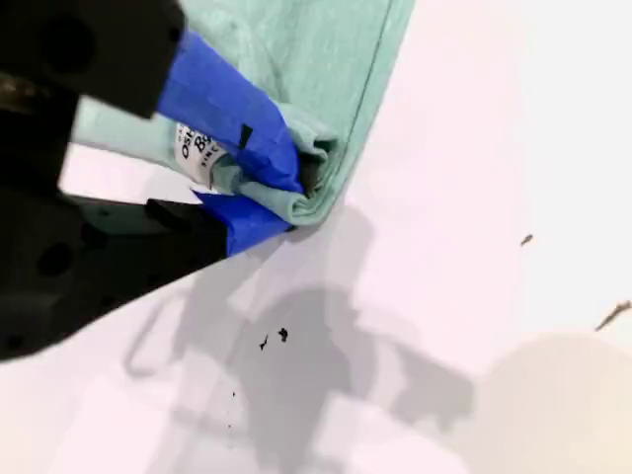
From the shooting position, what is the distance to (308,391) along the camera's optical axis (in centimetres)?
9.1

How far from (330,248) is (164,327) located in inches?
2.47

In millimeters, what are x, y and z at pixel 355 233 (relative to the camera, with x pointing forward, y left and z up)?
(88, -8, 2)

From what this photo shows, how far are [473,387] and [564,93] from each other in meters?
0.056

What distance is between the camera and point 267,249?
10.2 cm

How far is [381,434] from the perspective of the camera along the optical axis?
8.1 centimetres

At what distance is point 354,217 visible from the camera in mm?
89

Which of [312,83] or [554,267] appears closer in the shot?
[554,267]

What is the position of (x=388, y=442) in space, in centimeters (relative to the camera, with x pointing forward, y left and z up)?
(8.0, -1.4, -4.2)

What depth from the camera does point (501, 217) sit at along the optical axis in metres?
0.073

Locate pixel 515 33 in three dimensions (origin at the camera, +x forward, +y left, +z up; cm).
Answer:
(7.4, -3.8, 4.0)

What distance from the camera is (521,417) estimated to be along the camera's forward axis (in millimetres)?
68

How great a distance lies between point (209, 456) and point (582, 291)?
0.324 ft

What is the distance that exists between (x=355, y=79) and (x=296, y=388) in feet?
0.243

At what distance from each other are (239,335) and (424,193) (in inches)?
2.37

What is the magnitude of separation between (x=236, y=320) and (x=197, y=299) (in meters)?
0.016

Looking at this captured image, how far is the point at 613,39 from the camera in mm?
66

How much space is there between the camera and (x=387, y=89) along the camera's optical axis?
0.087 meters

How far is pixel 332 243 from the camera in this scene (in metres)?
0.091
